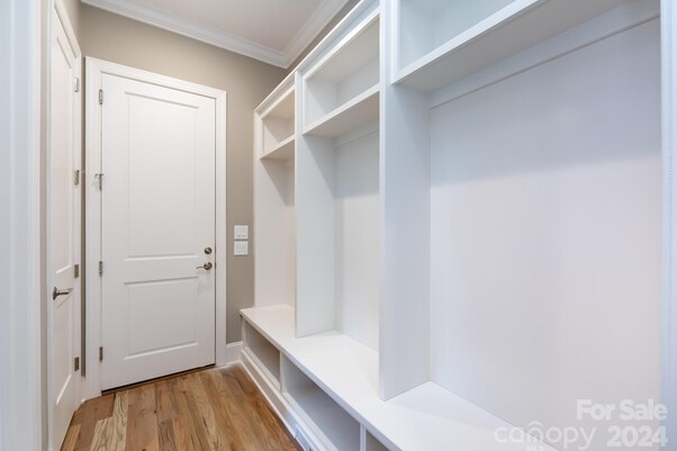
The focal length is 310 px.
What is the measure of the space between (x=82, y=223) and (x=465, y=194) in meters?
2.36

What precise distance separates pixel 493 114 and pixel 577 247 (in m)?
0.57

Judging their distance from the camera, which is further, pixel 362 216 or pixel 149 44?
pixel 149 44

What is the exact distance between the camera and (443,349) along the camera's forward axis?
4.47ft

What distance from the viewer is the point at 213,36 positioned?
2.46 m

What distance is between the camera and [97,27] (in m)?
2.09

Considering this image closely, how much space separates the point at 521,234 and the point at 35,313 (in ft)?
6.17

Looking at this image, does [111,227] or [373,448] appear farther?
[111,227]

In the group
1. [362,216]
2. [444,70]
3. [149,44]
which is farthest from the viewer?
[149,44]

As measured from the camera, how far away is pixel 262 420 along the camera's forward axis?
1835mm

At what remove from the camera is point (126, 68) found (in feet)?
7.13

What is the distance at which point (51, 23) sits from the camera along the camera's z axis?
4.51 ft

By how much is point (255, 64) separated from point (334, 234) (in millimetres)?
1774

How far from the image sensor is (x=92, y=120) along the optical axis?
2.03 metres

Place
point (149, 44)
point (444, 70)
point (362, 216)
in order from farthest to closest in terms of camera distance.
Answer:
1. point (149, 44)
2. point (362, 216)
3. point (444, 70)

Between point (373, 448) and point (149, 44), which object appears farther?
point (149, 44)

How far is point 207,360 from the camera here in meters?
2.45

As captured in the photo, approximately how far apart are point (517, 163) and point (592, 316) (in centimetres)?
55

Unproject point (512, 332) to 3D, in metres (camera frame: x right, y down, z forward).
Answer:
(0.63, 0.39, 1.13)

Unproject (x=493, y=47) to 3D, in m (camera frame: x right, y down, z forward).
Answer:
(0.53, -0.61, 1.06)

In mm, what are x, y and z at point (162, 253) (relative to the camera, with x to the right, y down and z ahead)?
(-1326, 211, 2279)

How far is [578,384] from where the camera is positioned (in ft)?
3.17

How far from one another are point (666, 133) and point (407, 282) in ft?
2.96
